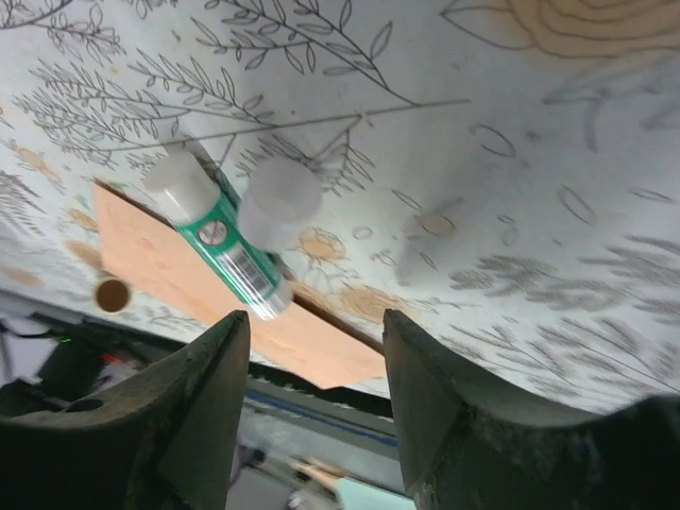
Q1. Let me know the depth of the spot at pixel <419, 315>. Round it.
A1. It's 17 cm away.

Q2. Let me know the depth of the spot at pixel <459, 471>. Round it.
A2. It's 7 cm away.

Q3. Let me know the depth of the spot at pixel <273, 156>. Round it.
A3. It's 13 cm away.

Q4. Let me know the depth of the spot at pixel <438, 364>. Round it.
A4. It's 9 cm away.

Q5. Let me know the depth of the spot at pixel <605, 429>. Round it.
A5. It's 4 cm away.

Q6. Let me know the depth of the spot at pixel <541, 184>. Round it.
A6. It's 10 cm away.

